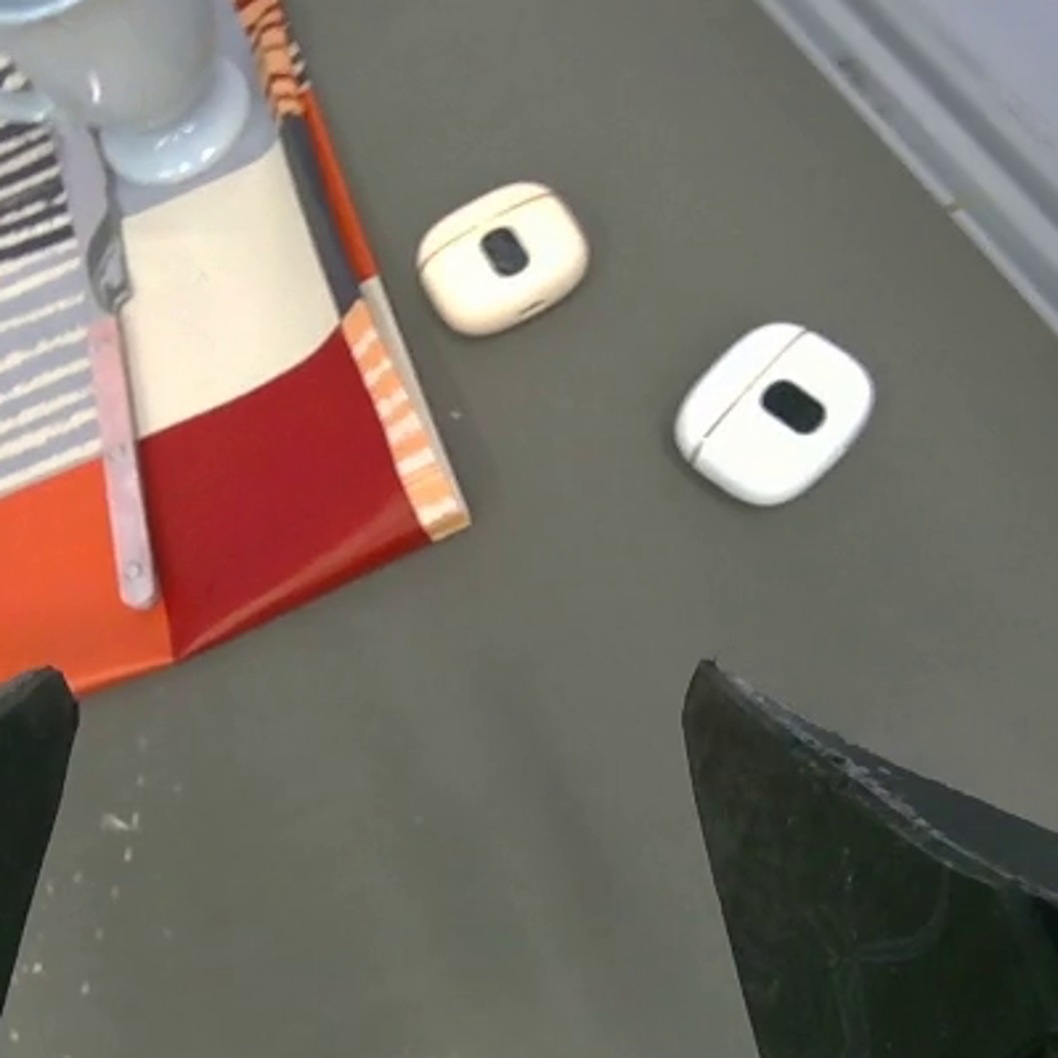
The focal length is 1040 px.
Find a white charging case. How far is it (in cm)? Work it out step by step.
Location: (505, 253)
Edge pixels: (430, 298), (574, 220)
Size in the image = sqrt((574 - 430)^2 + (298 - 220)^2) = 164 px
Real size: about 5.4 cm
Depth = focal length * real size / size in the image = 1040 * 5.4 / 164 = 34.2 cm
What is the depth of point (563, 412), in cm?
33.9
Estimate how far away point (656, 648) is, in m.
0.307
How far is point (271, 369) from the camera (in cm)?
36.2
